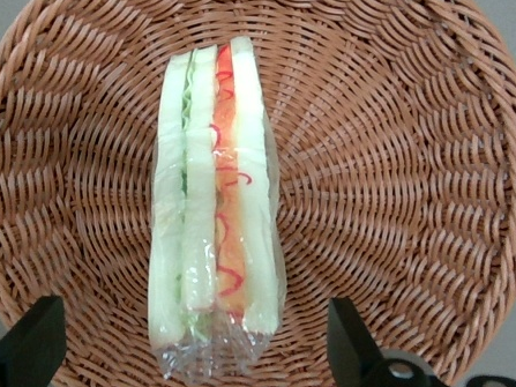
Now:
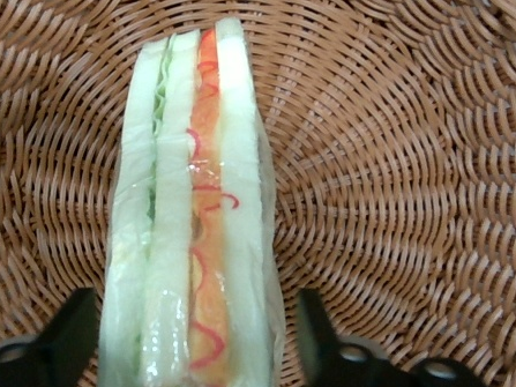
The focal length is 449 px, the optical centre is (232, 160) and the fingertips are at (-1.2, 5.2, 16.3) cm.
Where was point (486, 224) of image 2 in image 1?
[452, 206]
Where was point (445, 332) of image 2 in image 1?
[418, 297]
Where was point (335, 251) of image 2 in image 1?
[327, 229]
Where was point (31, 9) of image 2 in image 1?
[82, 29]
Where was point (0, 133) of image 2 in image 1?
[50, 129]
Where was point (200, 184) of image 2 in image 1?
[221, 165]
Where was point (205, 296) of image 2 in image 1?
[228, 246]
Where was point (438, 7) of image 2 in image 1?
[409, 29]
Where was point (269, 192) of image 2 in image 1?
[274, 174]
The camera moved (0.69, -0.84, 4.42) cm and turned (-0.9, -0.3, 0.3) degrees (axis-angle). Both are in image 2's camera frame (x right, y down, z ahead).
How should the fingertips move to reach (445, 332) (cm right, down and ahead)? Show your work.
In image 1: (418, 297)
Lens distortion: small
Corrected for the turn = (418, 297) rotated by (0.9, 0.3, -0.3) degrees = (421, 289)
Disparity in y = 289 - 332 = -43 px
Pixels from centre = 289 - 160 = 129 px
Depth = (focal length · move down - pixels from centre · move ahead) / disparity = (449 · (-0.84) - 129 · 4.42) / (-43) = (-377.16 - 570.18) / (-43) = -947.34 / (-43) = 22.0 cm
Right of the camera = (x - centre x) · depth / focal length = (445 - 232) · 22.0 / 449 = 10.4 cm
Down from the camera = (y - centre y) · depth / focal length = (332 - 160) · 22.0 / 449 = 8.4 cm
Offset = (right, down, depth) - fingertips = (10.4, 8.4, 22.0) - (-1.2, 5.2, 16.3) = (11.6, 3.2, 5.7) cm
Between the fingers? no
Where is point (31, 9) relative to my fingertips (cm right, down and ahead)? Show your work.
In image 1: (82, 29)
Lens distortion: small
Corrected for the turn = (82, 29) rotated by (0.9, 0.3, -0.3) degrees = (83, 22)
Disparity in x = 83 - 31 = 52 px
Pixels from centre = 83 - 232 = -149 px
Depth = (focal length · move right - pixels from centre · move ahead) / disparity = (449 · 0.69 - (-149) · 4.42) / 52 = (309.81 - (-658.58)) / 52 = 968.39 / 52 = 18.6 cm
Right of the camera = (x - centre x) · depth / focal length = (31 - 232) · 18.6 / 449 = -8.3 cm
Down from the camera = (y - centre y) · depth / focal length = (9 - 160) · 18.6 / 449 = -6.3 cm
Offset = (right, down, depth) - fingertips = (-8.3, -6.3, 18.6) - (-1.2, 5.2, 16.3) = (-7.1, -11.5, 2.3) cm
Between the fingers? no
